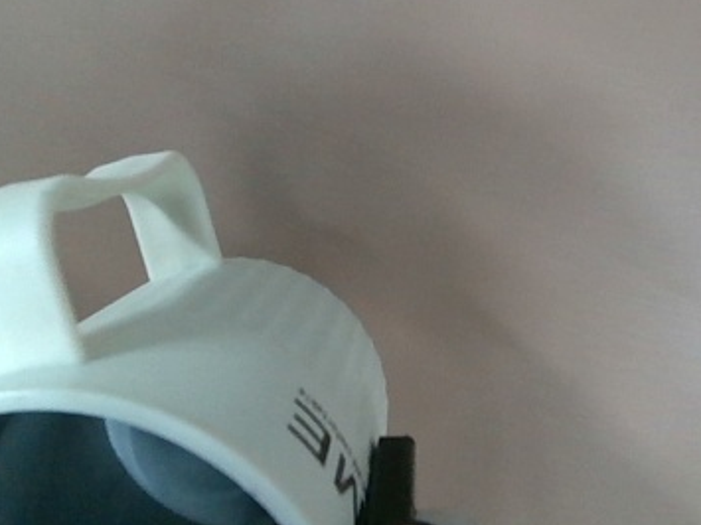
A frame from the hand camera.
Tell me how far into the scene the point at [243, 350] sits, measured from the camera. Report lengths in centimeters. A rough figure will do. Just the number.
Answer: 15
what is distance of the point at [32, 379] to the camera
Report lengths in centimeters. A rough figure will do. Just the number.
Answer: 13
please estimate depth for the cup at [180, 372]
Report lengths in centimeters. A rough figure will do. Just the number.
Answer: 13
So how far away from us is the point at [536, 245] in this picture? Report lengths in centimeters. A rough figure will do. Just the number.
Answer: 27
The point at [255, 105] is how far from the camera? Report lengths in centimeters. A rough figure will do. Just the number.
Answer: 29
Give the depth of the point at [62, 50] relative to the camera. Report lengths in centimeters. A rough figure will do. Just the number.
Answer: 31
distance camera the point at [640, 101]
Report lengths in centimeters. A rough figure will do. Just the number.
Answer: 25
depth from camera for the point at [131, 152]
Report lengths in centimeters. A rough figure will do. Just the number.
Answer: 30
